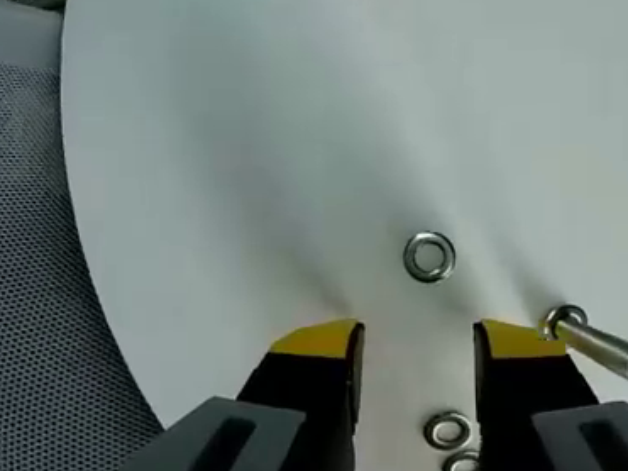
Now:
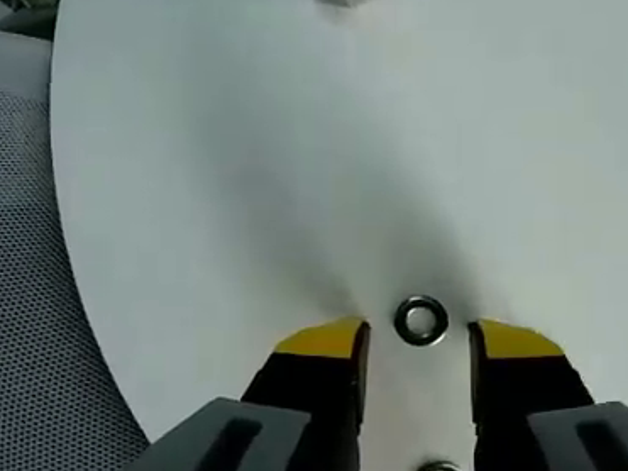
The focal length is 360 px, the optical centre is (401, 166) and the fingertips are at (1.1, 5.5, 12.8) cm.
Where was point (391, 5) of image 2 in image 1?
out of view
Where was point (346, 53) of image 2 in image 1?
[355, 20]
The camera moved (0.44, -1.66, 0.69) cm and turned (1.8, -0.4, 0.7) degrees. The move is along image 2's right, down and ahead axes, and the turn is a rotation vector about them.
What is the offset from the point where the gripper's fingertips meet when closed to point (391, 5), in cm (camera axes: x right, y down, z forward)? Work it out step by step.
In image 1: out of view, so can't triangulate
Depth ~ 15.2 cm
Right of the camera ~ -0.5 cm
Down from the camera ~ -7.3 cm
Offset = (right, down, depth) - fingertips = (-0.5, -7.3, 15.2) - (1.1, 5.5, 12.8) = (-1.6, -12.8, 2.4) cm
Between the fingers? no
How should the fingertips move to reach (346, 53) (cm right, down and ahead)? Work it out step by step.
In image 1: (355, 20)
Lens distortion: too large to triangulate
Depth ~ 14.6 cm
Right of the camera ~ -2.4 cm
Down from the camera ~ -4.8 cm
Offset = (right, down, depth) - fingertips = (-2.4, -4.8, 14.6) - (1.1, 5.5, 12.8) = (-3.5, -10.3, 1.8) cm
Between the fingers? no
